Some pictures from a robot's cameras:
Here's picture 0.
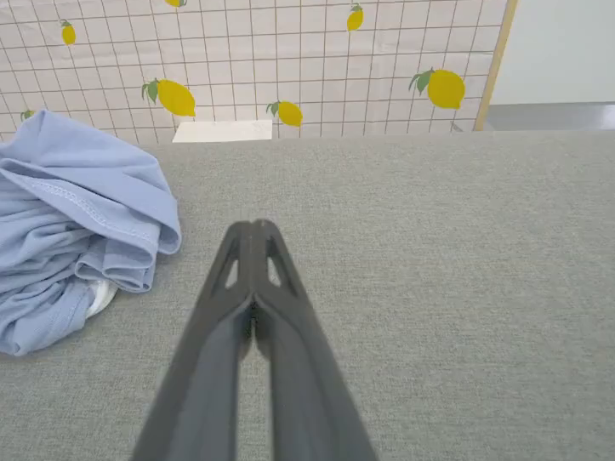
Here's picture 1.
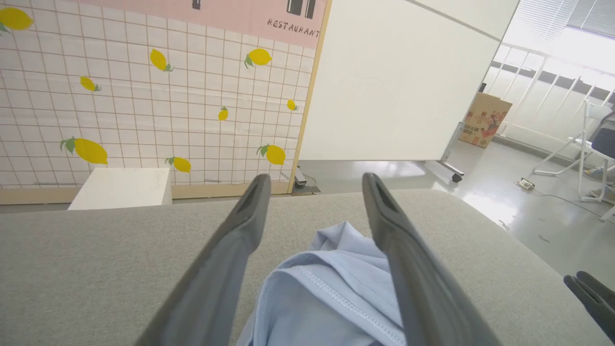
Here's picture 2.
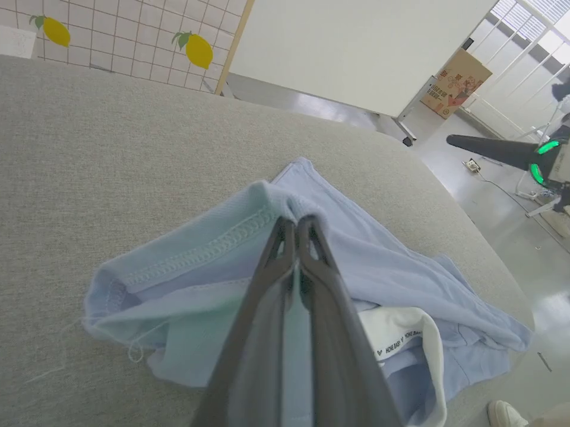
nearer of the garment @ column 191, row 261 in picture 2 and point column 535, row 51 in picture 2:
garment @ column 191, row 261 in picture 2
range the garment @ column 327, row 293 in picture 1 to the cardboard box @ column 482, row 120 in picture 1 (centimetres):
292.7
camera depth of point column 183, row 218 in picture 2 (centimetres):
25.6
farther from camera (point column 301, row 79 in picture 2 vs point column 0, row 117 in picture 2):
point column 301, row 79 in picture 2
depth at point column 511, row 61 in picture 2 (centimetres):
278.9
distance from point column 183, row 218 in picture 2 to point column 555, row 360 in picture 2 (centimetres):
158.0
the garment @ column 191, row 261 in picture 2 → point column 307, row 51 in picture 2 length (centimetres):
123.1
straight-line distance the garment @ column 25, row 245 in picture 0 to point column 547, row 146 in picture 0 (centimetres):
45.7
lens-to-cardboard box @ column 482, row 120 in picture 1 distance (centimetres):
240.4
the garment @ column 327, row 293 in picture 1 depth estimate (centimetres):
18.4
